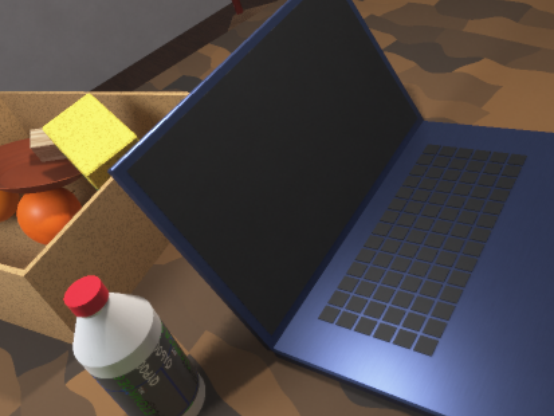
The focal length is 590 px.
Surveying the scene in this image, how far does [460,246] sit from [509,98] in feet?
0.858

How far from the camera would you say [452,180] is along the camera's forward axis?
62.5 centimetres

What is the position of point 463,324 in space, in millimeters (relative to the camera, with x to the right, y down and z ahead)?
(158, 98, 494)

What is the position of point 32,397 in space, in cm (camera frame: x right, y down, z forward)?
(-24.7, 19.3, 59.7)

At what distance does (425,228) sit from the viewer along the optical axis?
23.04 inches

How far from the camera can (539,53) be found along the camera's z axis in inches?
30.35

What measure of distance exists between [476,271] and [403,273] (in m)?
0.066

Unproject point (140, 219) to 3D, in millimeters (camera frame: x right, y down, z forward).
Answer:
(-155, 13, 667)

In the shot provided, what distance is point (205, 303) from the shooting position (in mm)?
620

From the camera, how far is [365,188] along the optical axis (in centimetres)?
63.8

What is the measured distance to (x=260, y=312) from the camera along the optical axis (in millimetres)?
531

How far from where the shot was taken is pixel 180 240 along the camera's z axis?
48.6 centimetres

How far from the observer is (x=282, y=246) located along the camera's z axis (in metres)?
0.555

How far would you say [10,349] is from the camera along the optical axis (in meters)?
0.660
